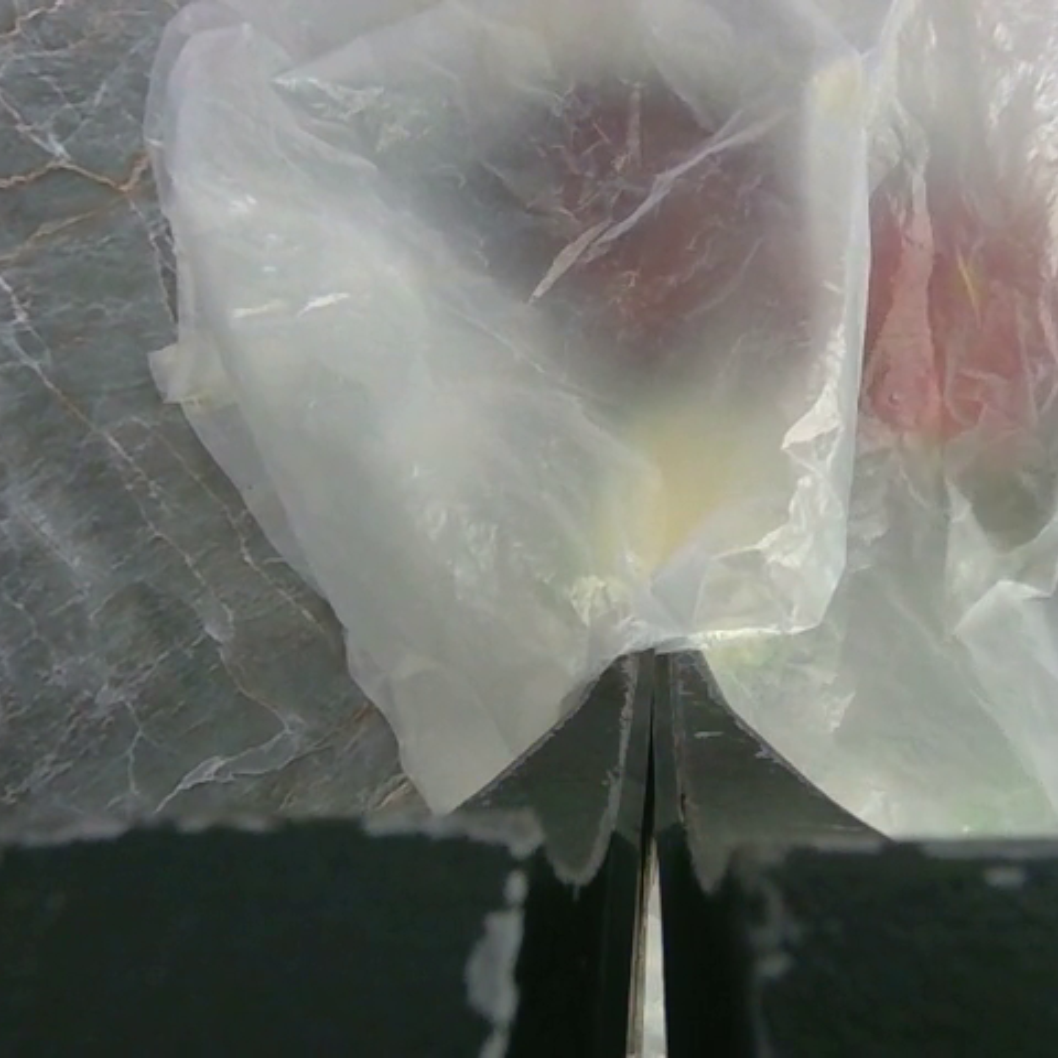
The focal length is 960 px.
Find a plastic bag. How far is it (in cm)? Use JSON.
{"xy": [512, 199], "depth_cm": 18.6}
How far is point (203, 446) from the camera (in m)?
0.15
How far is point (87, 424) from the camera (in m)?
0.14
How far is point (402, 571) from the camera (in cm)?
16.6
